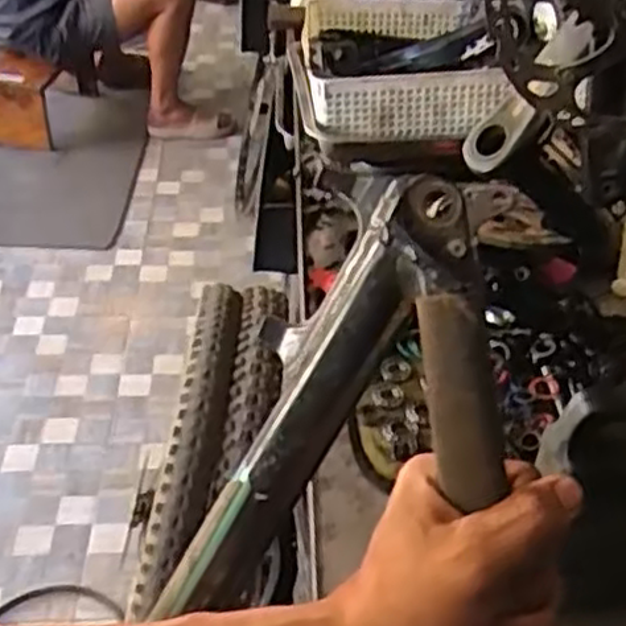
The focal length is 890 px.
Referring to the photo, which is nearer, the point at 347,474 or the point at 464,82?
the point at 347,474

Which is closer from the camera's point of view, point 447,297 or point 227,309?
point 447,297

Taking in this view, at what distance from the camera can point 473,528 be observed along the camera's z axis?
0.366m

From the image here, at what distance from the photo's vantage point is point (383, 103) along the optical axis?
38.01 inches

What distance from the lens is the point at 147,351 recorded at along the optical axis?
200.2 centimetres

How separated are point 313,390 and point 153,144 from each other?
2359 millimetres

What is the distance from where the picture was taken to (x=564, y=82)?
1.753ft

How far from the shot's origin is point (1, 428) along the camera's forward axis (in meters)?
1.886

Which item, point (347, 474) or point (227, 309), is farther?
point (227, 309)

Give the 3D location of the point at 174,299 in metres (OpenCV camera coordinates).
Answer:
(-0.331, -0.035, 2.170)

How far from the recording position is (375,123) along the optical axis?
0.987m

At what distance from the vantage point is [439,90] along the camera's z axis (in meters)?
0.950

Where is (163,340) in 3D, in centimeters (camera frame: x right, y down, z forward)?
(-33.6, 6.0, 203.3)

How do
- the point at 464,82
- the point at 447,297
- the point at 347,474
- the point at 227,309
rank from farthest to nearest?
the point at 227,309
the point at 464,82
the point at 347,474
the point at 447,297

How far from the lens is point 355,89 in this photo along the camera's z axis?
37.21 inches

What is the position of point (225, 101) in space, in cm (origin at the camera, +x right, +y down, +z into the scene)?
(-27.7, -68.1, 284.8)

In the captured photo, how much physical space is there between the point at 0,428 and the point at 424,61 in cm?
126.9

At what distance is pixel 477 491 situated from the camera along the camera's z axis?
0.377 m

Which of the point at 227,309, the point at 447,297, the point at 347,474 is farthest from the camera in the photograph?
the point at 227,309

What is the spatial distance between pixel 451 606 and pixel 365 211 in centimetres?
16.9

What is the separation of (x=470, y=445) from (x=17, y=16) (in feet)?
7.876

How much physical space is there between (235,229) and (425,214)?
2006 mm

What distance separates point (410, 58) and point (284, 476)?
75.0 centimetres
